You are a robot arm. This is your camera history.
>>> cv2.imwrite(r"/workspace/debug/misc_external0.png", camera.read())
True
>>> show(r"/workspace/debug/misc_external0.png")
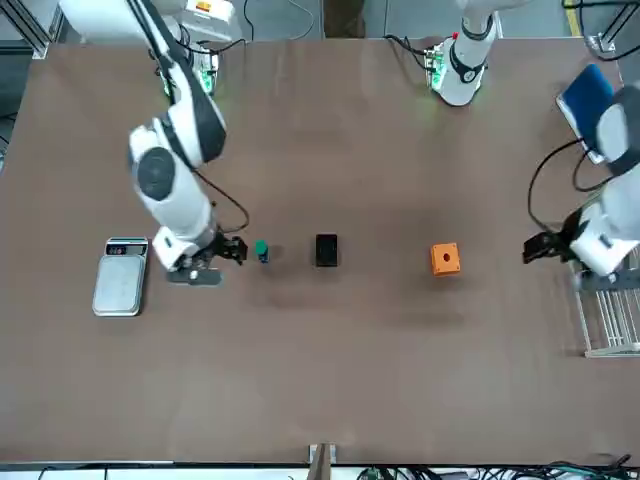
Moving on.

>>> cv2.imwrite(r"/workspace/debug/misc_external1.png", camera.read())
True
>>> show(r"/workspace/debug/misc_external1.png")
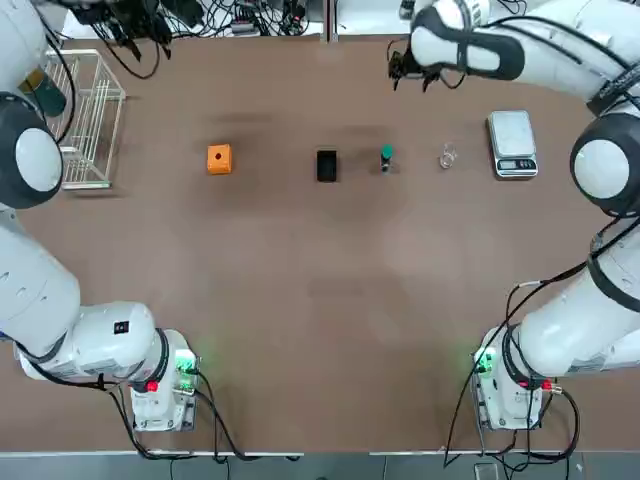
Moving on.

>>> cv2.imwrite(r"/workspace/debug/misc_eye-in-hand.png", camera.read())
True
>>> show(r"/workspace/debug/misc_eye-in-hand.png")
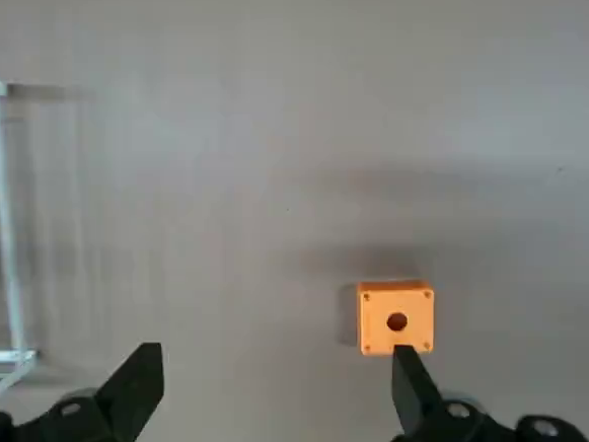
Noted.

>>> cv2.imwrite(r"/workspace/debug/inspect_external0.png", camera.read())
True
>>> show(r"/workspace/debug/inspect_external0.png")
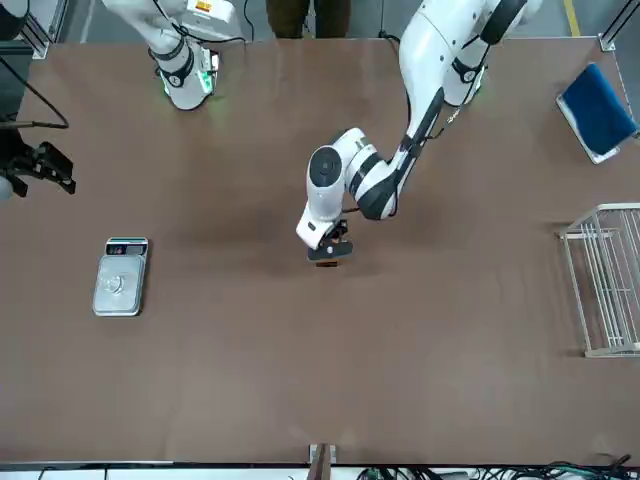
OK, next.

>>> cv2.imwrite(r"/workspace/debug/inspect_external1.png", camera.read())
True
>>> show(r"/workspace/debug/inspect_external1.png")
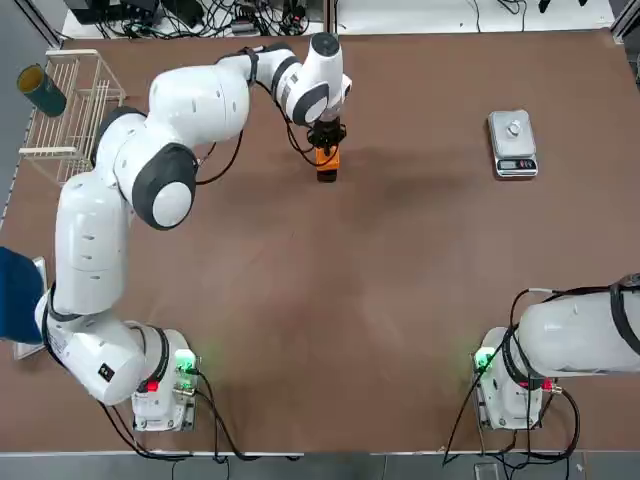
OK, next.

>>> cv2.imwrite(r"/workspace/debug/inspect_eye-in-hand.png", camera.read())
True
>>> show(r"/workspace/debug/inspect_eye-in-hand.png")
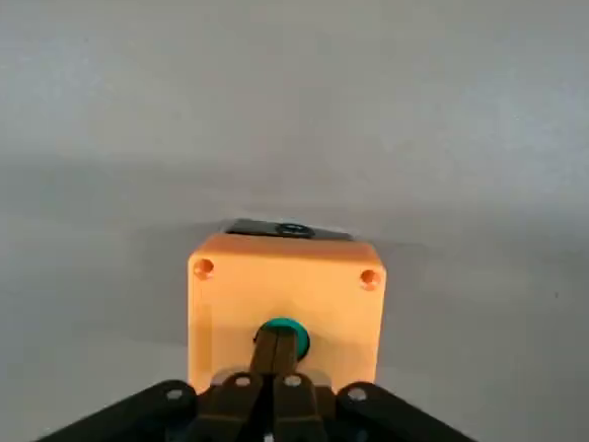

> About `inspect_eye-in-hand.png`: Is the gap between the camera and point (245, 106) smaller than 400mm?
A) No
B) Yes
B)
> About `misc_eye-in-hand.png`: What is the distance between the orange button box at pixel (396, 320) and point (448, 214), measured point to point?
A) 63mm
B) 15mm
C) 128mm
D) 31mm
C)
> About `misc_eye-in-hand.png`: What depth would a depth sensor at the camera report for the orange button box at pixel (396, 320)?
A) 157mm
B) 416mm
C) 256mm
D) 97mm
B)
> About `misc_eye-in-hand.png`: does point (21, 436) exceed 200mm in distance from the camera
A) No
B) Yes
A)
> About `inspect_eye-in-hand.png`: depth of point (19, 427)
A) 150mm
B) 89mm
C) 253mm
C)
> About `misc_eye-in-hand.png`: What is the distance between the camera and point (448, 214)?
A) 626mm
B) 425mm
B)
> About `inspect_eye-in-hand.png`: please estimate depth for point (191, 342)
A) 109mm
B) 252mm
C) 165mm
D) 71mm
C)
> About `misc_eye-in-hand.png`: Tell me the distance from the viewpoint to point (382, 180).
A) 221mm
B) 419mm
B)
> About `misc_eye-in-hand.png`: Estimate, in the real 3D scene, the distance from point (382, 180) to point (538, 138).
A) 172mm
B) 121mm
A)
